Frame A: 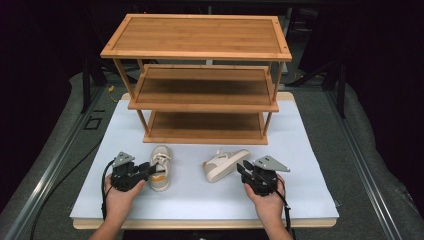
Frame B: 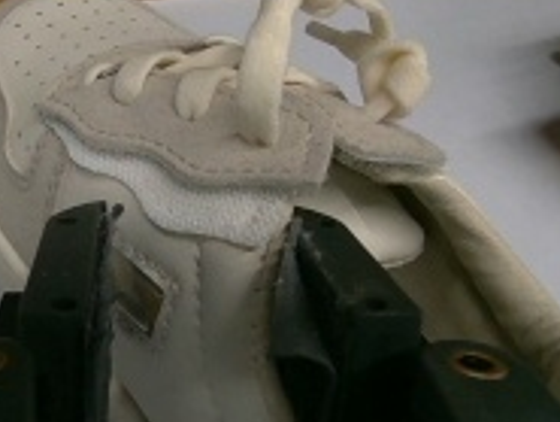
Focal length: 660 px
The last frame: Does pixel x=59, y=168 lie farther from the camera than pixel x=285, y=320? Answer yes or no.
Yes.

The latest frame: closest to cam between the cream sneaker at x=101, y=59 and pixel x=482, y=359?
Looks like pixel x=482, y=359.

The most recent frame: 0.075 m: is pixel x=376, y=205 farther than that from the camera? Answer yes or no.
Yes.

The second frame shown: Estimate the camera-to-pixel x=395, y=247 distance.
0.131 m, roughly.

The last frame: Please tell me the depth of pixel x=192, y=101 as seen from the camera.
It's 0.118 m away.

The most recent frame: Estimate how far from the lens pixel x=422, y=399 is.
Around 0.074 m.

